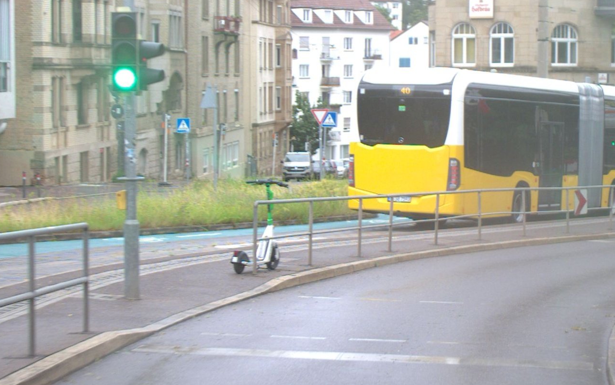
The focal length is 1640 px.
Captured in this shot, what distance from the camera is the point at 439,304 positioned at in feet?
58.7

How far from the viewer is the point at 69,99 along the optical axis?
66.2 meters

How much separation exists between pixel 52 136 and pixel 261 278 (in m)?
45.6

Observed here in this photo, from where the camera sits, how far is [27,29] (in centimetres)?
5999

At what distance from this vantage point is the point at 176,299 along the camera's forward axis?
675 inches

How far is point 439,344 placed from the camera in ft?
45.5

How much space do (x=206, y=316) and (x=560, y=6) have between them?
47363 mm

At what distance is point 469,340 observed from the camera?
1432cm

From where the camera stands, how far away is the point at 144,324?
48.3ft

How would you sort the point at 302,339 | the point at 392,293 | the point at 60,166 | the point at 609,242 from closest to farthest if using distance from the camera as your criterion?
the point at 302,339
the point at 392,293
the point at 609,242
the point at 60,166

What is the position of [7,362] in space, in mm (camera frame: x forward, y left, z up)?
(11128, 2038, -1146)

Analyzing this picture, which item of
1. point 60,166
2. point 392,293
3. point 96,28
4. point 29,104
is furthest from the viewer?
point 96,28

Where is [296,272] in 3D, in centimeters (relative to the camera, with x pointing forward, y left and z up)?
(2082, 14, -100)

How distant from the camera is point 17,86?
55.4 meters

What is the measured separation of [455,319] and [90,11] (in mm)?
53675

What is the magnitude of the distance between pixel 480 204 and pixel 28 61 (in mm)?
30561

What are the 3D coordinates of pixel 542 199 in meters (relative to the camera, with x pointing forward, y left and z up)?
(30.95, -4.42, -0.13)

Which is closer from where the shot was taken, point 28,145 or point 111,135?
point 28,145

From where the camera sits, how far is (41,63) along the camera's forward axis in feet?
210

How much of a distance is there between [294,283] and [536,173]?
16997mm

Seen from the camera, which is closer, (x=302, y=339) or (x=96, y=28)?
(x=302, y=339)

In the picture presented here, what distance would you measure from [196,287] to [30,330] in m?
4.89

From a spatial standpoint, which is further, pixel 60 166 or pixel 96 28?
pixel 96 28
